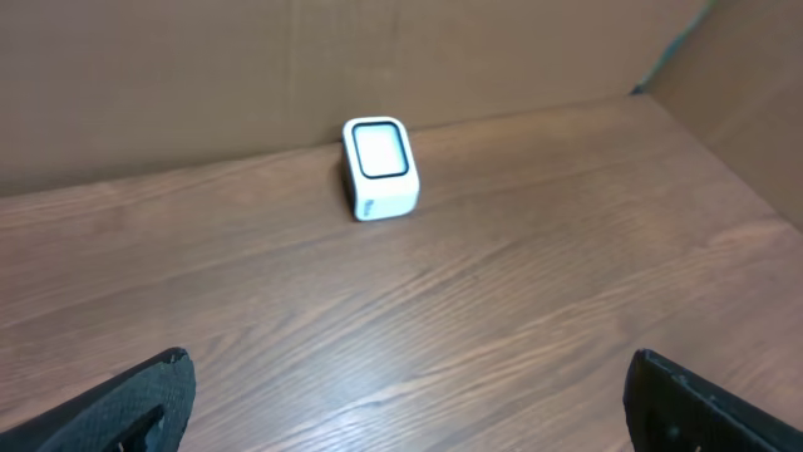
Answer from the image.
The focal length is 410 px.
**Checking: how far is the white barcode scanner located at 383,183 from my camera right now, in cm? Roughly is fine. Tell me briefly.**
Approximately 54 centimetres.

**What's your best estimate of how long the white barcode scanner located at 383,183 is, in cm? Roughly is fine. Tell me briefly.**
Around 14 centimetres, longest side.

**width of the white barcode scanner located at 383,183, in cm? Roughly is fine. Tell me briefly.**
Roughly 10 centimetres.

